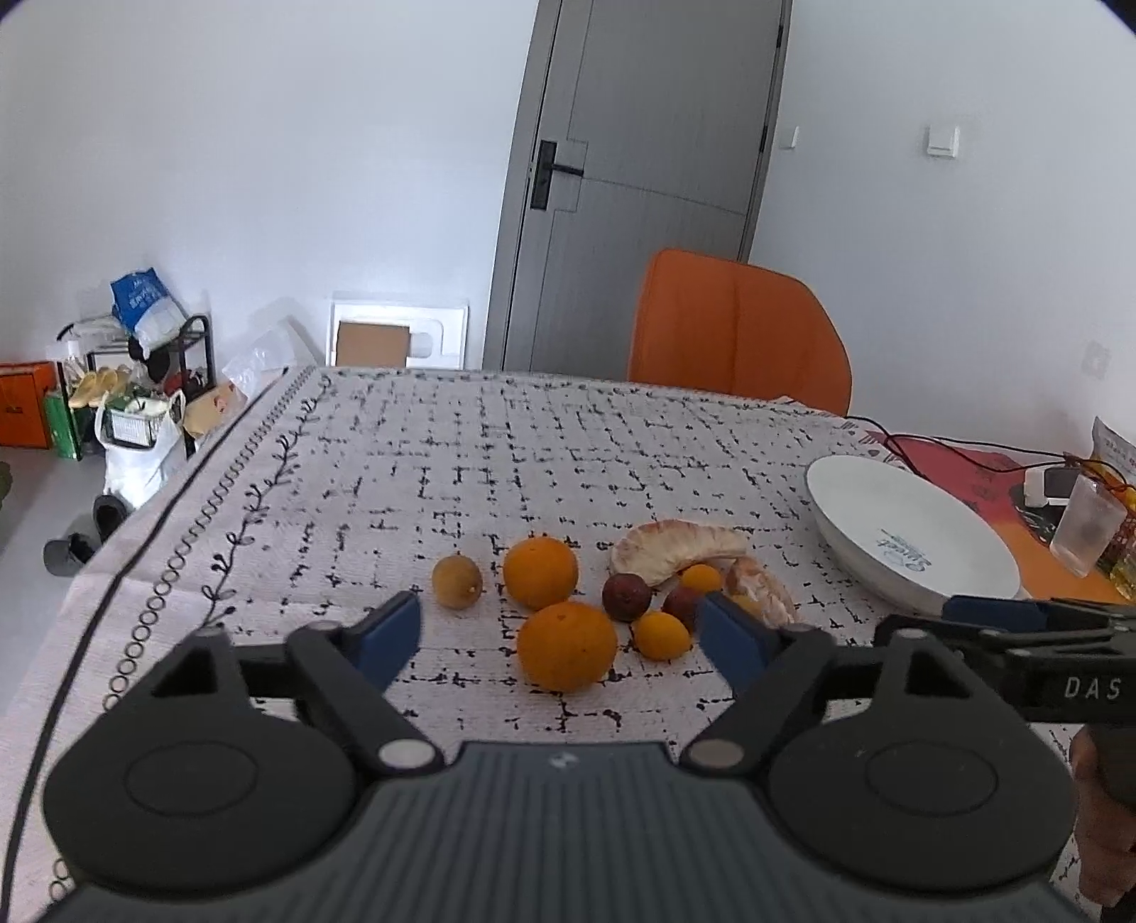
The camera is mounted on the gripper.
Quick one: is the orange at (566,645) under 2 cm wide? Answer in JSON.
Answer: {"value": false}
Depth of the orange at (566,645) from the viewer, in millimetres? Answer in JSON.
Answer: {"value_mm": 212}
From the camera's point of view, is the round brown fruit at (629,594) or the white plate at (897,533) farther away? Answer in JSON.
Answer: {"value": "white plate"}
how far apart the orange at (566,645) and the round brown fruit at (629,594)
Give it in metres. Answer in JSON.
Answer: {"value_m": 0.060}
